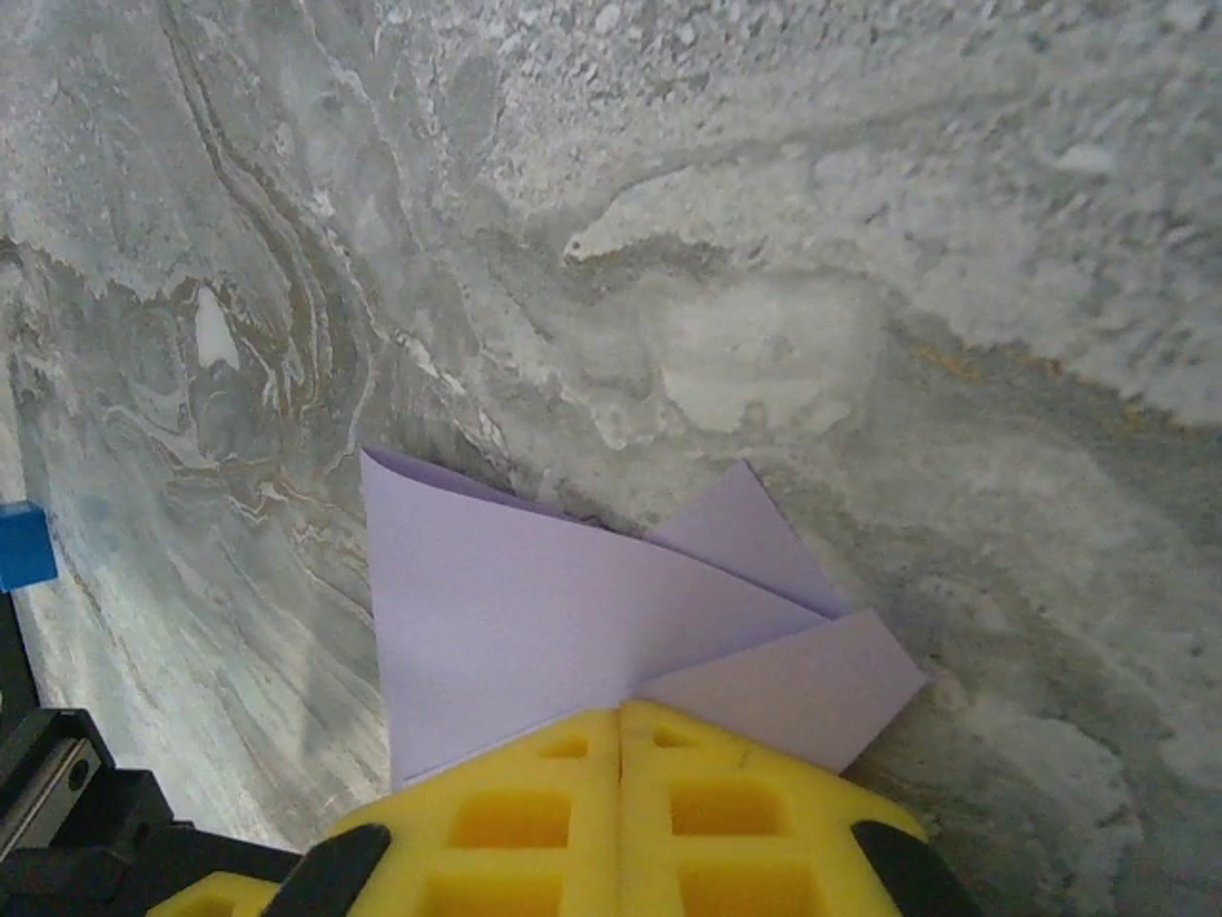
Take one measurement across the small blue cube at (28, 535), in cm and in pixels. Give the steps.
True span ≈ 3.5 cm
Endpoints: (28, 503), (28, 585)
Apparent span = 585 - 503 = 82 px
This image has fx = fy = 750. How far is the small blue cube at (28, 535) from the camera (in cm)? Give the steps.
Depth = focal length · true span / apparent span = 750 · 3.5 / 82 = 32.0 cm
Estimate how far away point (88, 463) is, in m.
0.252
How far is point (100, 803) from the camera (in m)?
0.162
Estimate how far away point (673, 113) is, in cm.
7.4
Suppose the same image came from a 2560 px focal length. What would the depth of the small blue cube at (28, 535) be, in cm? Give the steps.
Depth = focal length · true span / apparent span = 2560 · 3.5 / 82 = 109.3 cm
